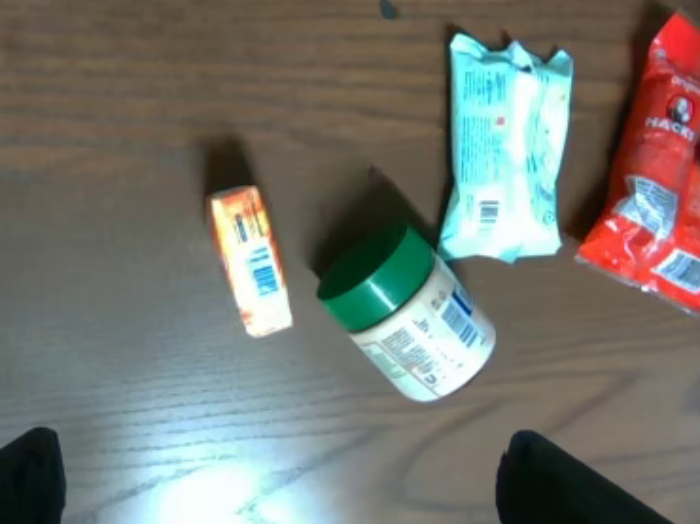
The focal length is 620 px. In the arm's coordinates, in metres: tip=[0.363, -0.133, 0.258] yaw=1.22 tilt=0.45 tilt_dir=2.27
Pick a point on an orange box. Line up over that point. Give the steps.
Orange box: at (245, 239)
Going straight down, the gripper lands at: (167, 272)
Gap right in the image: about 0.035 m
Gap up in the image: about 0.023 m
Image right, in the arm's axes = (cos(yaw), sin(yaw)) = (cos(1.22), sin(1.22)) = (0.344, 0.939)
Image up, in the arm's axes = (-sin(yaw), cos(yaw)) = (-0.939, 0.344)
Move = gap right * image right + gap up * image up = 0.035 * (0.344, 0.939) + 0.023 * (-0.939, 0.344) = (-0.010, 0.041) m
Goal = tip + move = (0.363, -0.133) + (-0.010, 0.041) = (0.353, -0.092) m
Distance to move = sqrt((-0.010)^2 + 0.041^2) = 0.042 m
Lined up to begin with (within 0.02 m)? 0.042 >= 0.02, so no
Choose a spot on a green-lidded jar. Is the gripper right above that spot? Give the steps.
Green-lidded jar: at (392, 294)
Going straight down, the gripper lands at: (167, 272)
Gap right in the image: about 0.109 m
Gap up in the image: about -0.005 m
Image right, in the arm's axes = (cos(yaw), sin(yaw)) = (cos(1.22), sin(1.22)) = (0.344, 0.939)
Image up, in the arm's axes = (-sin(yaw), cos(yaw)) = (-0.939, 0.344)
Move = gap right * image right + gap up * image up = 0.109 * (0.344, 0.939) + (-0.005) * (-0.939, 0.344) = (0.042, 0.101) m
Goal = tip + move = (0.363, -0.133) + (0.042, 0.101) = (0.405, -0.032) m
Distance to move = sqrt(0.042^2 + 0.101^2) = 0.109 m
Lined up (within 0.02 m)? 0.109 >= 0.02, so no
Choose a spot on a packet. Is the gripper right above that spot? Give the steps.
Packet: at (653, 244)
Going straight down, the gripper lands at: (167, 272)
Gap right in the image: about 0.295 m
Gap up in the image: about 0.018 m
Image right, in the arm's axes = (cos(yaw), sin(yaw)) = (cos(1.22), sin(1.22)) = (0.344, 0.939)
Image up, in the arm's axes = (-sin(yaw), cos(yaw)) = (-0.939, 0.344)
Move = gap right * image right + gap up * image up = 0.295 * (0.344, 0.939) + 0.018 * (-0.939, 0.344) = (0.085, 0.283) m
Goal = tip + move = (0.363, -0.133) + (0.085, 0.283) = (0.448, 0.150) m
Distance to move = sqrt(0.085^2 + 0.283^2) = 0.295 m
Lined up (within 0.02 m)? 0.295 >= 0.02, so no
